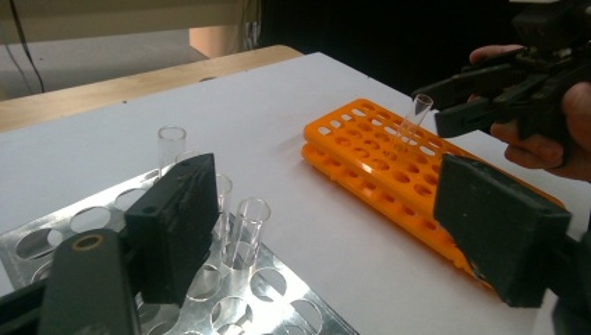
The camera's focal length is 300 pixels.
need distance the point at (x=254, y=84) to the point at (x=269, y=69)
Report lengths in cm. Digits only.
6.9
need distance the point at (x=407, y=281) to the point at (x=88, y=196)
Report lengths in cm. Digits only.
28.3
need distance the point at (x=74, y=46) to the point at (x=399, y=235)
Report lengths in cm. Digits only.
228.6
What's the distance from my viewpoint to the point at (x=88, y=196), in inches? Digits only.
10.3
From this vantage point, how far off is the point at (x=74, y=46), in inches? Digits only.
72.9
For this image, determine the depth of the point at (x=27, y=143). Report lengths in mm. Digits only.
298
